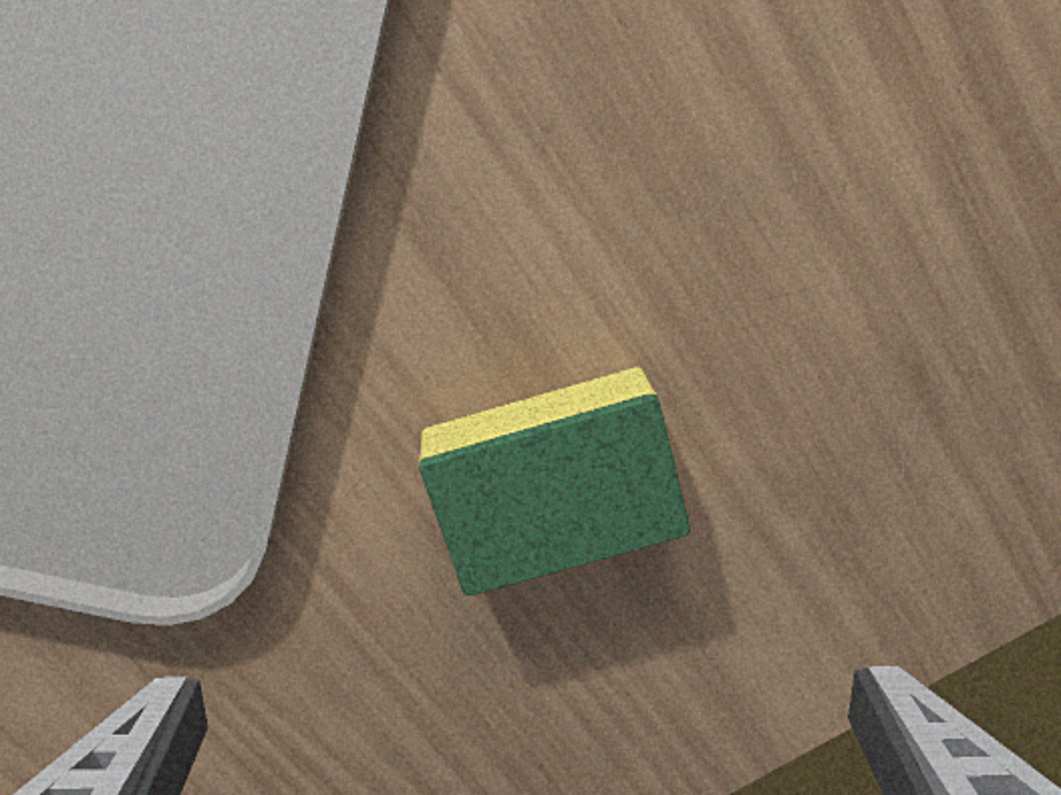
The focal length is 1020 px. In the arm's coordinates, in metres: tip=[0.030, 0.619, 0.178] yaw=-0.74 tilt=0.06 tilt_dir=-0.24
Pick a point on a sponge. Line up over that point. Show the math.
Sponge: at (554, 482)
Spot straight below the gripper: (478, 246)
Offset right in the picture ≈ 0.025 m
Offset up in the picture ≈ -0.079 m
Picture right, in the arm's axes = (cos(yaw), sin(yaw)) = (cos(-0.74), sin(-0.74)) = (0.738, -0.674)
Picture up, in the arm's axes = (-sin(yaw), cos(yaw)) = (0.674, 0.738)
Move = offset right * picture right + offset up * picture up = 0.025 * (0.738, -0.674) + (-0.079) * (0.674, 0.738) = (-0.035, -0.075) m
Target = tip + move = (0.030, 0.619) + (-0.035, -0.075) = (-0.005, 0.544) m
Length of the move = sqrt((-0.035)^2 + (-0.075)^2) = 0.083 m
Lined up before moving (within 0.02 m)? 0.083 >= 0.02, so no
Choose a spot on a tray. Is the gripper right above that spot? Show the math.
Tray: at (65, 242)
Spot straight below the gripper: (478, 246)
Offset right in the picture ≈ -0.147 m
Offset up in the picture ≈ 0.005 m
Picture right, in the arm's axes = (cos(yaw), sin(yaw)) = (cos(-0.74), sin(-0.74)) = (0.738, -0.674)
Picture up, in the arm's axes = (-sin(yaw), cos(yaw)) = (0.674, 0.738)
Move = offset right * picture right + offset up * picture up = -0.147 * (0.738, -0.674) + 0.005 * (0.674, 0.738) = (-0.105, 0.103) m
Target = tip + move = (0.030, 0.619) + (-0.105, 0.103) = (-0.075, 0.722) m
Length of the move = sqrt((-0.105)^2 + 0.103^2) = 0.147 m
Lined up (within 0.02 m)? 0.147 >= 0.02, so no
